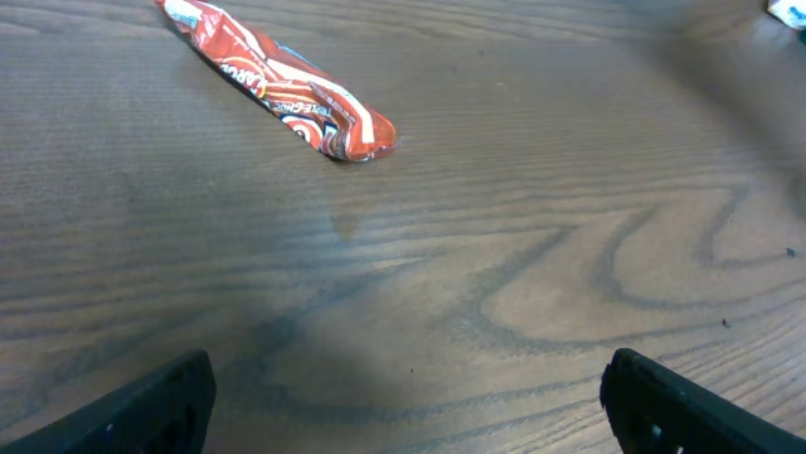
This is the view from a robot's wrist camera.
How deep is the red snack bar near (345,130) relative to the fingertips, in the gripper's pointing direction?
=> 0.148 metres
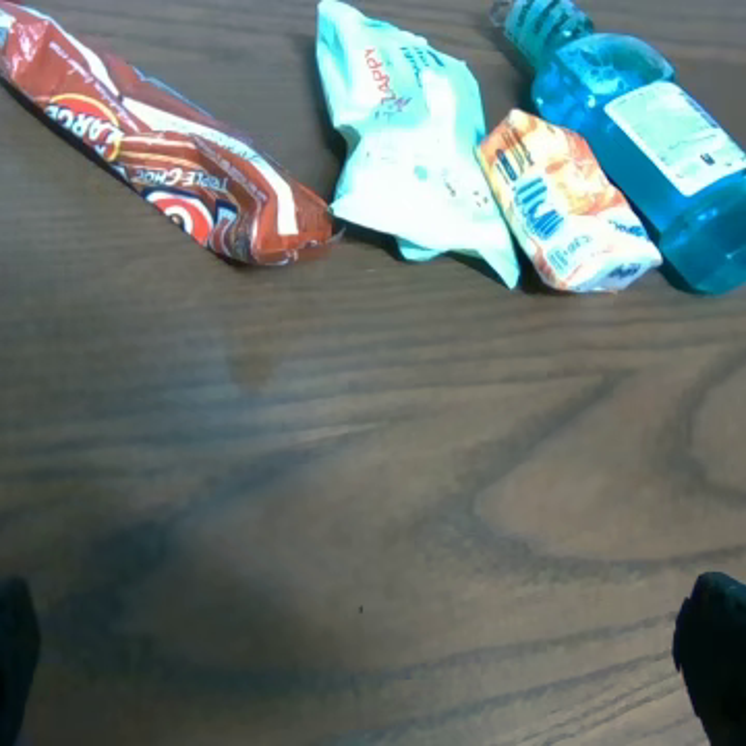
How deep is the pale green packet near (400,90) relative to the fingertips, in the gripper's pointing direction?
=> 0.216 metres
